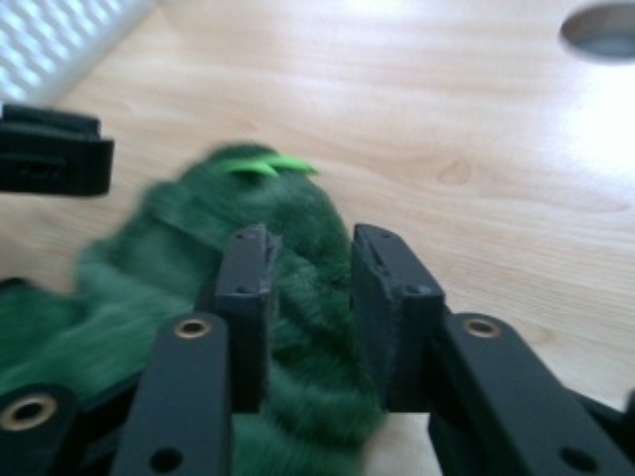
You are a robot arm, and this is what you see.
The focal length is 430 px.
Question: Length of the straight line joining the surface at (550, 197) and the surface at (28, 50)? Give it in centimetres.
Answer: Approximately 31.3 cm

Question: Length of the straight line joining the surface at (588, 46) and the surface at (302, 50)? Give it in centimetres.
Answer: Approximately 14.6 cm

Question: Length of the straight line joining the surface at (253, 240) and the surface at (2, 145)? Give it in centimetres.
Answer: Approximately 11.4 cm

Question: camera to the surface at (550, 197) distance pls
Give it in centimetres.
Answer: Approximately 16.9 cm

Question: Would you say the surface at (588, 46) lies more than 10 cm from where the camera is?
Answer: Yes

